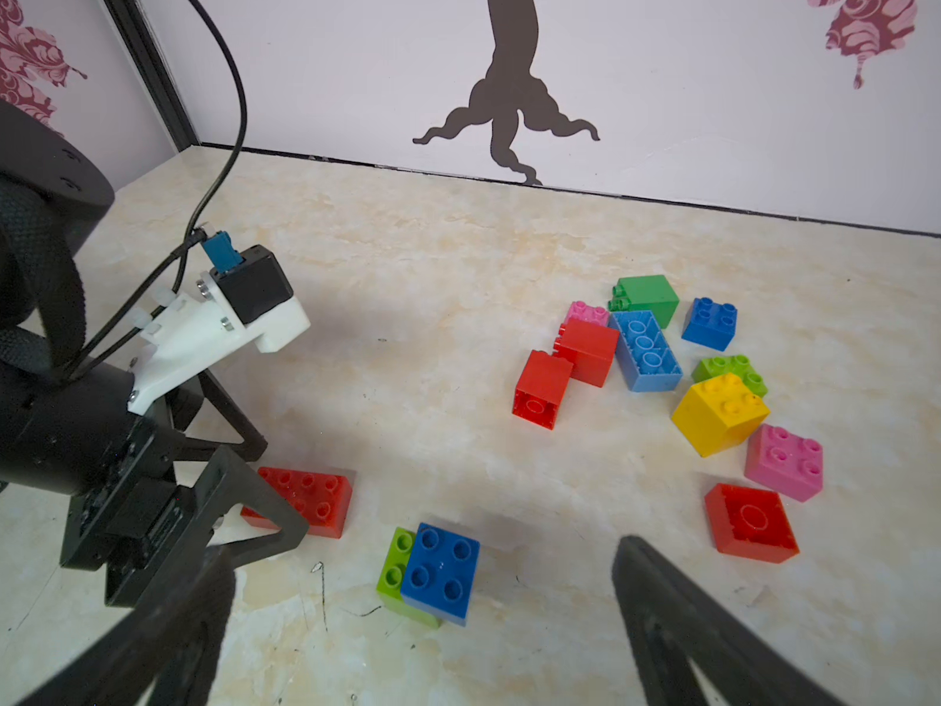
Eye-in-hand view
What's the distance between the gripper's fingertips and the yellow brick at (718, 415)?

9.6 in.

How long is a straight line from the fingertips to the lime brick at (726, 363)?

11.8 in.

